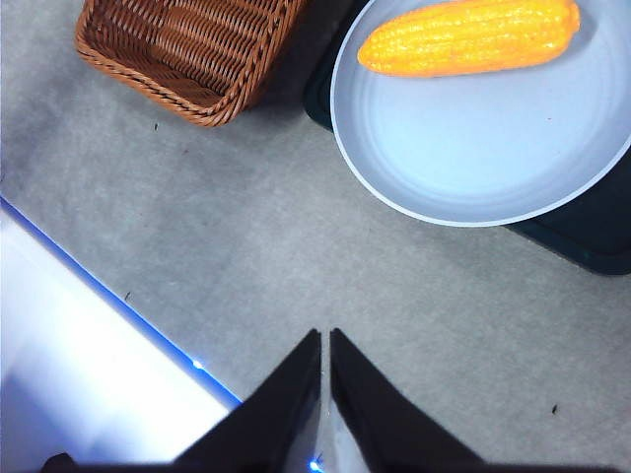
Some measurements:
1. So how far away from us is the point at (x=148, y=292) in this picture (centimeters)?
39.7 centimeters
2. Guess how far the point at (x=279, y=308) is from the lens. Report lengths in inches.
13.8 inches
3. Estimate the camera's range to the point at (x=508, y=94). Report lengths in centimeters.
30.6 centimeters
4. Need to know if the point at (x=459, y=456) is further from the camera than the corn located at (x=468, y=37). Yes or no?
no
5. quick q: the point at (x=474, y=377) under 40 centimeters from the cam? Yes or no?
yes
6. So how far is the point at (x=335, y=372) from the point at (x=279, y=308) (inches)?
10.1 inches
